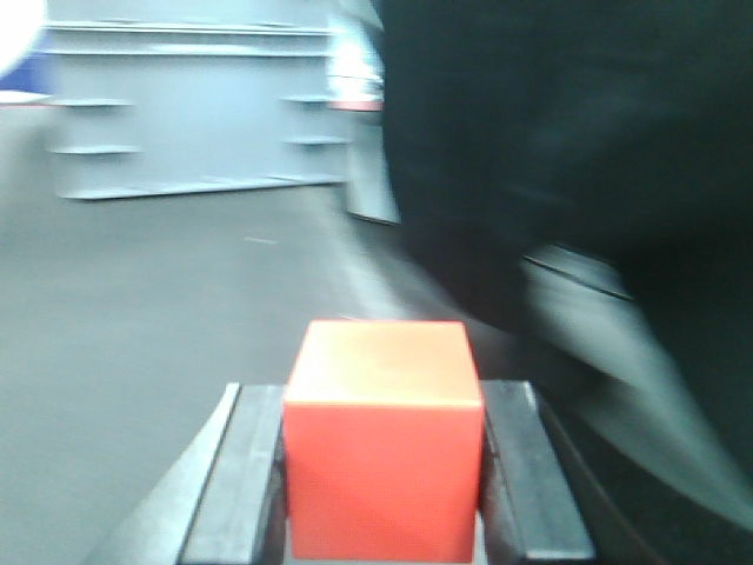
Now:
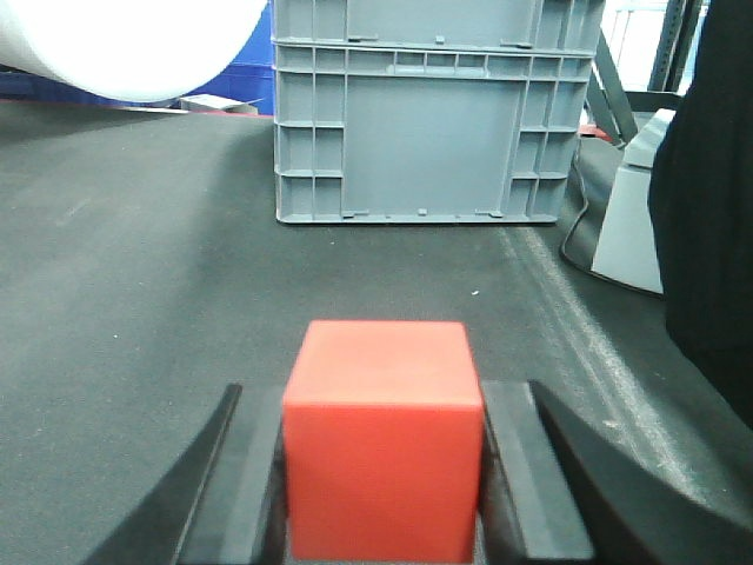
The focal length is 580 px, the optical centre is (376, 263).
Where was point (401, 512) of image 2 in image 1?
moved
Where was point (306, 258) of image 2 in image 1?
[104, 233]
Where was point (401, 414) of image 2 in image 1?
moved
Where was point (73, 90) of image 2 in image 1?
out of view
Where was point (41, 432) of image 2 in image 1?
out of view
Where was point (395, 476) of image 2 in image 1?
moved
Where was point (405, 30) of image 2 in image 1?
[175, 16]
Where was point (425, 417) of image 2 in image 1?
moved
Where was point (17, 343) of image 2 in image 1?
out of view
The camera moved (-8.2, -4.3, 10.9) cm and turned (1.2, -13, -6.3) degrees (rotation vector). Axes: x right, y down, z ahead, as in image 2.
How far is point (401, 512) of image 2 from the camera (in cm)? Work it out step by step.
Match in image 1: it moved, so can't triangulate
Depth by eye ≈ 9.8 cm
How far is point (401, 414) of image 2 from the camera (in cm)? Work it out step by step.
Match in image 1: it moved, so can't triangulate
Depth by eye ≈ 9.1 cm
